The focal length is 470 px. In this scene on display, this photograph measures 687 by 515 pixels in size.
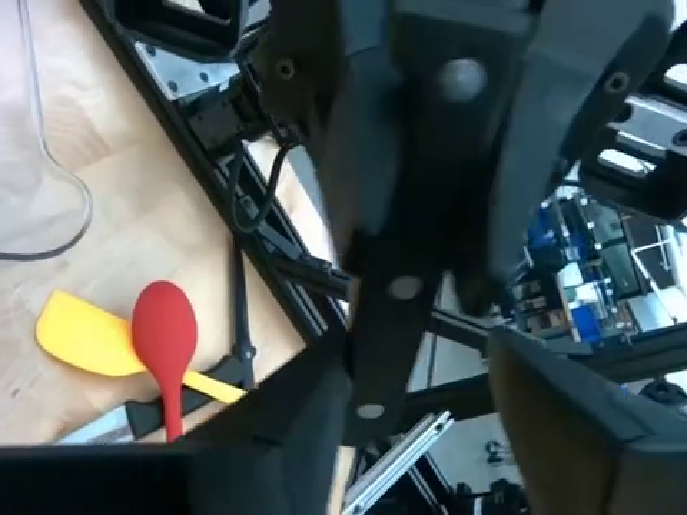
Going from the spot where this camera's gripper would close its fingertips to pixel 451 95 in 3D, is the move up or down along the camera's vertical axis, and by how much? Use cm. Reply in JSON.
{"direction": "up", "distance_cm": 4.6}

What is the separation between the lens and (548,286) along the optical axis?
4803 millimetres

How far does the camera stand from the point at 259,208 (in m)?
0.46

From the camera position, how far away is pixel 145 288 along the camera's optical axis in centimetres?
30.5

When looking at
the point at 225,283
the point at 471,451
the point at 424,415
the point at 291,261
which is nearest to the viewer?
the point at 225,283

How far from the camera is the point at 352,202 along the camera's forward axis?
0.07m

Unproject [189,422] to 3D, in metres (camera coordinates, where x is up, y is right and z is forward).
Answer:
(-0.116, -0.107, 0.328)

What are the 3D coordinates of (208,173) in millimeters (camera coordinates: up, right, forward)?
(74, -119, 419)

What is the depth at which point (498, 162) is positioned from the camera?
0.08 metres

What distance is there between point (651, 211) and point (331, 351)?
0.12m

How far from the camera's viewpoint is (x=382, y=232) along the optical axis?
7.8 cm

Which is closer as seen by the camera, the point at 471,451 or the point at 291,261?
the point at 291,261

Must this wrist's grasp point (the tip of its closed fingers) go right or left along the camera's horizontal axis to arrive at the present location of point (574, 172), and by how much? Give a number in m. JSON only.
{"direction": "right", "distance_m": 0.059}

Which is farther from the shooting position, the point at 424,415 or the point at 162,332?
the point at 424,415

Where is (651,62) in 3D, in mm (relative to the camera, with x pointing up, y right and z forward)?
(45, 71, 103)

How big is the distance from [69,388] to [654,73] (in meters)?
0.31

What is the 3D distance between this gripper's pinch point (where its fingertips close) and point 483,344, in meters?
0.36

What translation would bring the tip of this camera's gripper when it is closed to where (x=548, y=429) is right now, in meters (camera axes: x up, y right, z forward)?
(-0.008, 0.017, -0.034)

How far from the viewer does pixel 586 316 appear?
422.1 centimetres

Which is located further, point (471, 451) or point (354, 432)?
point (471, 451)

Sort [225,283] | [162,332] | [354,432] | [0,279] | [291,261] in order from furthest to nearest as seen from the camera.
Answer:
[291,261], [225,283], [162,332], [0,279], [354,432]

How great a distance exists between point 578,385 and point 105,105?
384 mm

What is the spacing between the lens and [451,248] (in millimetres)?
81

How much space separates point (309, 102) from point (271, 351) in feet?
1.13

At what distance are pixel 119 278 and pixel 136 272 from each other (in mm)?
15

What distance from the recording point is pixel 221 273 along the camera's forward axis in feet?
1.35

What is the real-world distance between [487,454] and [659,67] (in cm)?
421.7
